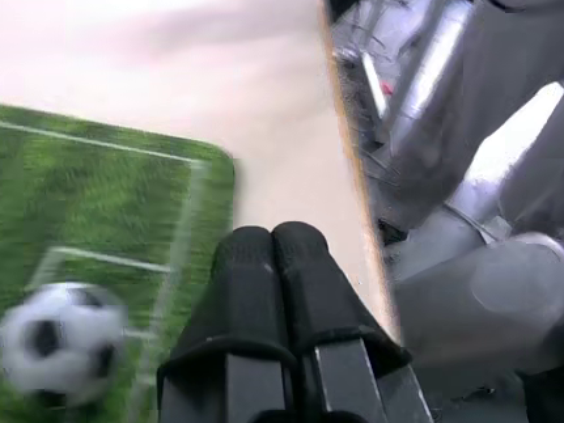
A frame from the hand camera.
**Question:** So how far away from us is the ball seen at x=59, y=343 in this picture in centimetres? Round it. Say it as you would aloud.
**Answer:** nine centimetres

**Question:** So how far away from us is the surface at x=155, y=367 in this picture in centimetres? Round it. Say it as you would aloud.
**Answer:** eleven centimetres

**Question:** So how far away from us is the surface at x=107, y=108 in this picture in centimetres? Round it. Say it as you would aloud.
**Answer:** eighteen centimetres

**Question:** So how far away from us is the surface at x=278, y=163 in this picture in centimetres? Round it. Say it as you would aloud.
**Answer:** eighteen centimetres

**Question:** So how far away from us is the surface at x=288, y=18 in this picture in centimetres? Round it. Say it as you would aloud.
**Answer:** twenty-eight centimetres

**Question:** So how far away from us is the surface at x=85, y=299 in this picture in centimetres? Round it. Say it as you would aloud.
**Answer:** nine centimetres

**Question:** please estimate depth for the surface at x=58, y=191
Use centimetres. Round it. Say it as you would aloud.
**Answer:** fourteen centimetres

